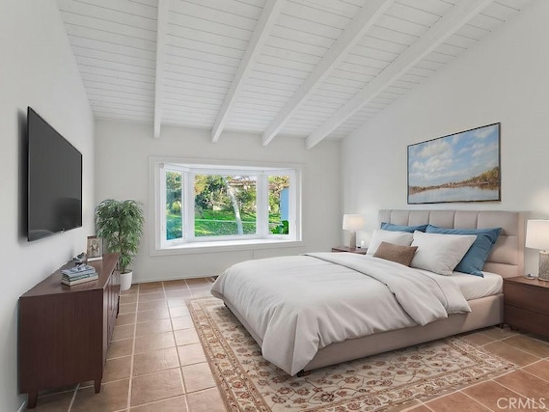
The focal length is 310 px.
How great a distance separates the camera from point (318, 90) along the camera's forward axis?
14.0ft

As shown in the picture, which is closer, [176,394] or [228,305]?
[176,394]

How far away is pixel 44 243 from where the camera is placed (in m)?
2.28

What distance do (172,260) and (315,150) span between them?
126 inches

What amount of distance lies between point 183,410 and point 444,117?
408cm

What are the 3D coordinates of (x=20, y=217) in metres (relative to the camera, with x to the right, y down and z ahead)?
(-1.48, 0.07, 1.83)

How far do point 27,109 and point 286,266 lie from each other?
238cm

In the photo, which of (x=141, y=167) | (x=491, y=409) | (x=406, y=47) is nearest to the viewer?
(x=491, y=409)

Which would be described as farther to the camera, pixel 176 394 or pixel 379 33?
pixel 379 33

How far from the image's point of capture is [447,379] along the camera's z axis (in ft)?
7.06

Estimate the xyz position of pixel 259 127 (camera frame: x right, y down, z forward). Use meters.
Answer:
(-0.26, -1.30, 5.22)

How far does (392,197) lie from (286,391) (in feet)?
11.4

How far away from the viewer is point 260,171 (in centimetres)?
600

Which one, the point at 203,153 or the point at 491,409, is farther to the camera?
the point at 203,153

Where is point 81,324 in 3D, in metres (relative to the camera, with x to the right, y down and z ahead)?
(-1.18, 0.72, 1.91)

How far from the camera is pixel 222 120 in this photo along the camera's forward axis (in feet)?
14.3

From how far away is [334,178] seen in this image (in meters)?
6.05

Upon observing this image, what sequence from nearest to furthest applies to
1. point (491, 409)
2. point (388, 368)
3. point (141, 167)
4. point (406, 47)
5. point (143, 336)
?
point (491, 409), point (388, 368), point (143, 336), point (406, 47), point (141, 167)

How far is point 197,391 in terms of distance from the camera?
6.73 feet

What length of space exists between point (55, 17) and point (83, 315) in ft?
7.65

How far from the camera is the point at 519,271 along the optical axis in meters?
3.12

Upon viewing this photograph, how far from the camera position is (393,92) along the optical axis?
4471mm

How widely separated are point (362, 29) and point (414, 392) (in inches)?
117
